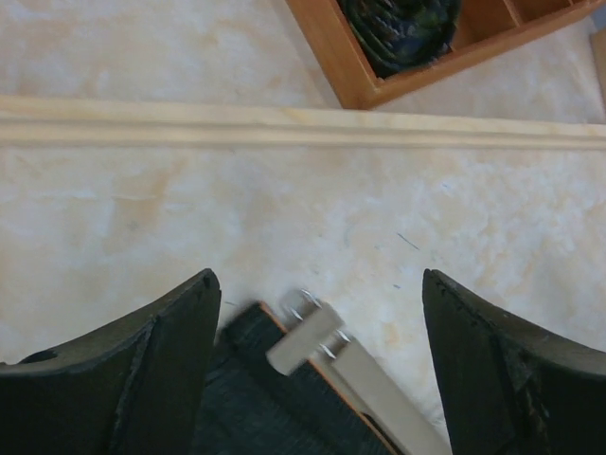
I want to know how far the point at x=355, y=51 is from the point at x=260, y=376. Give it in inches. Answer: 9.2 inches.
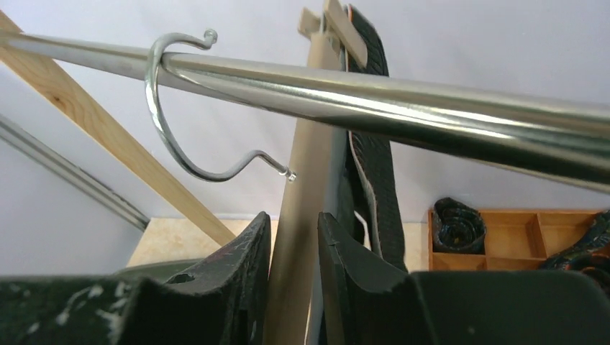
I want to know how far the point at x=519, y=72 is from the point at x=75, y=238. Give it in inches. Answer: 36.6 inches.
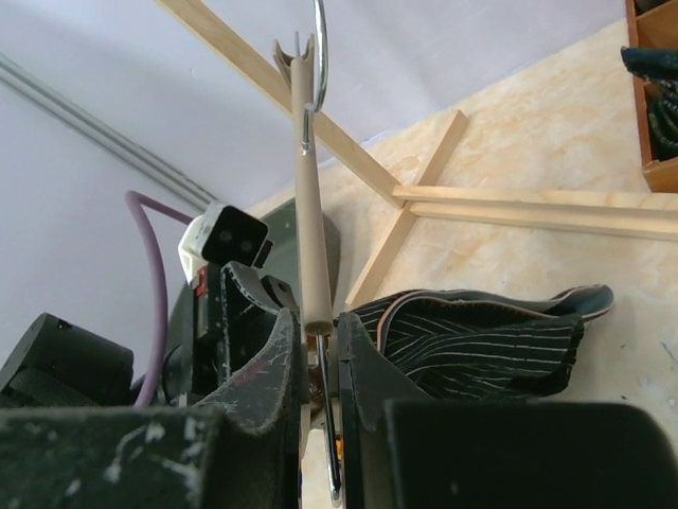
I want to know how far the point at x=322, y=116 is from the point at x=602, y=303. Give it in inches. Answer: 11.8 inches.
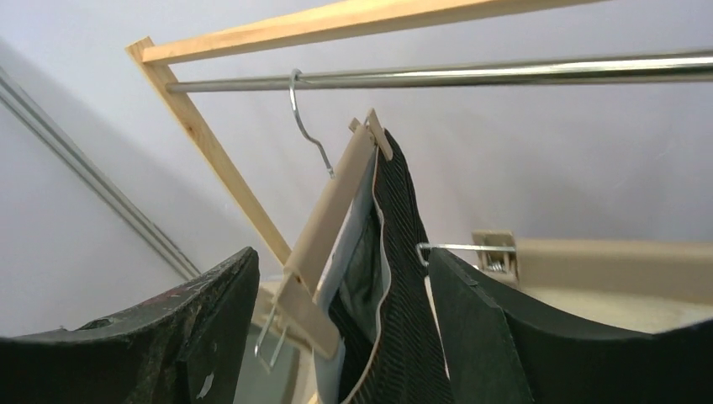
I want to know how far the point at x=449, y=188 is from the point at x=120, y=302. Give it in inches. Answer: 30.6 inches.
